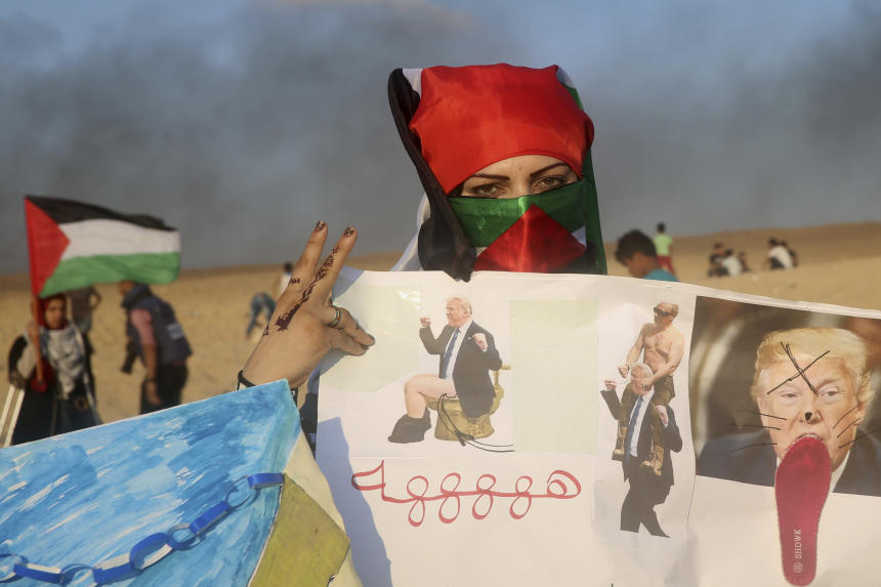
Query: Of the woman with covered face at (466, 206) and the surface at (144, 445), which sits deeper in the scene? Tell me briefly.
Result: The more distant is the woman with covered face at (466, 206).
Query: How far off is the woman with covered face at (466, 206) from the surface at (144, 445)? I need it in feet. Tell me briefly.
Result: Somewhere around 1.5 ft.
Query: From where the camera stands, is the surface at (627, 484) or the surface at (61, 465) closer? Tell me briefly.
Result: The surface at (61, 465) is nearer the lens.
